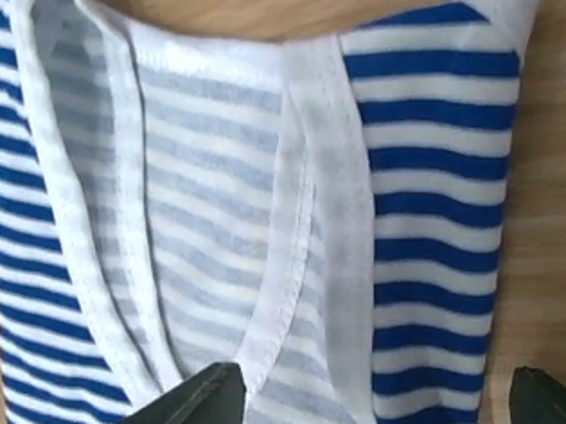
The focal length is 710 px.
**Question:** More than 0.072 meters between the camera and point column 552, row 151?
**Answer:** yep

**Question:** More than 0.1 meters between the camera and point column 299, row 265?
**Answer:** yep

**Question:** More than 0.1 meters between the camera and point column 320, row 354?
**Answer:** yep

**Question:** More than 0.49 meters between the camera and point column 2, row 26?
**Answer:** nope

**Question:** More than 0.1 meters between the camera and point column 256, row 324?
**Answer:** yep

